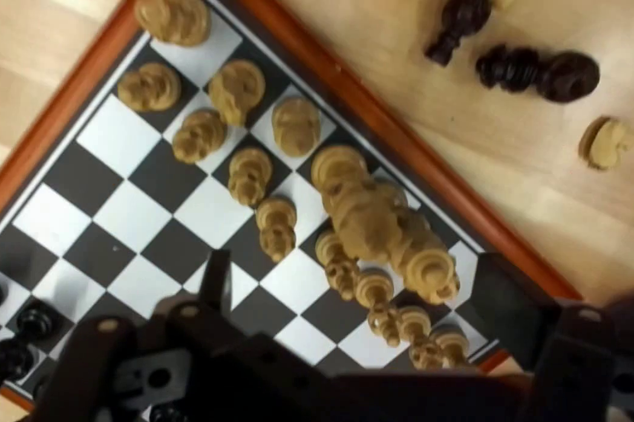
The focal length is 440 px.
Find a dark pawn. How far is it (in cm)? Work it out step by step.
Position in the image: (564, 76)
Edge pixels: (476, 68), (598, 80)
Size in the image = sqrt((598 - 476)^2 + (80 - 68)^2) = 123 px
Real size ≈ 7.1 cm
Depth = focal length * real size / size in the image = 440 * 7.1 / 123 = 25.4 cm
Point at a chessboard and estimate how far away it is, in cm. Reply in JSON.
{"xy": [95, 224], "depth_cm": 30.8}
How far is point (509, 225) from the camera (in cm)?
31.4
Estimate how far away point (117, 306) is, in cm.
33.0
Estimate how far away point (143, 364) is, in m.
0.109
